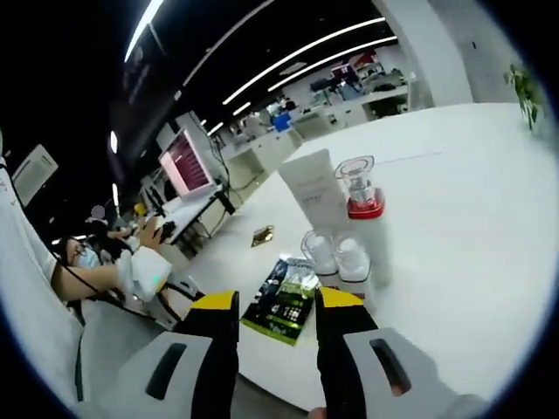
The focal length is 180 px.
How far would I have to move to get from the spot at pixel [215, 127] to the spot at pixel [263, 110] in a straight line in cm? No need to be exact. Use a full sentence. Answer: The 3D distance between the spot at pixel [215, 127] and the spot at pixel [263, 110] comes to 161cm.
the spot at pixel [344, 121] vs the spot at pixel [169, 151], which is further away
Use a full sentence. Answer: Of the pair the spot at pixel [344, 121] and the spot at pixel [169, 151], the one farther out is the spot at pixel [344, 121].
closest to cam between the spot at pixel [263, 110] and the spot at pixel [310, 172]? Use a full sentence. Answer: In the depth comparison of the spot at pixel [263, 110] and the spot at pixel [310, 172], the closer one is the spot at pixel [310, 172].
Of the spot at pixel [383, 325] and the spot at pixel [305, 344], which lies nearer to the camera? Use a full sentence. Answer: Of the spot at pixel [305, 344] and the spot at pixel [383, 325], the one nearer the lens is the spot at pixel [383, 325].
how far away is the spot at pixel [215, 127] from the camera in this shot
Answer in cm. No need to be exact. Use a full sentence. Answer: Along the camera's viewing axis, the spot at pixel [215, 127] is 483cm out.
